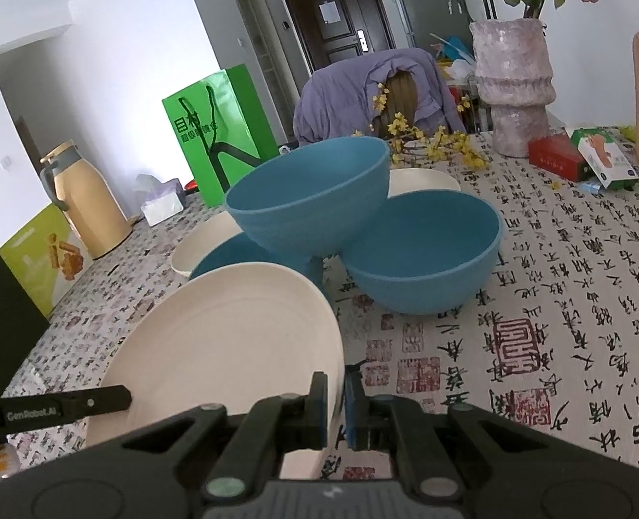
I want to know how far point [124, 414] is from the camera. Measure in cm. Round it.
21 cm
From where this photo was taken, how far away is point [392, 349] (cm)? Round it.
32 cm
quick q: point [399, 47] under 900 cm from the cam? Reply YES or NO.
YES
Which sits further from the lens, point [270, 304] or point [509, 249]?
Point [509, 249]
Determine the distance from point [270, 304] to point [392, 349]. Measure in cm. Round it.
14 cm
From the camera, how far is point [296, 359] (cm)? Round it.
19 cm
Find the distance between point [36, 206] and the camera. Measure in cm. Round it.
241 cm
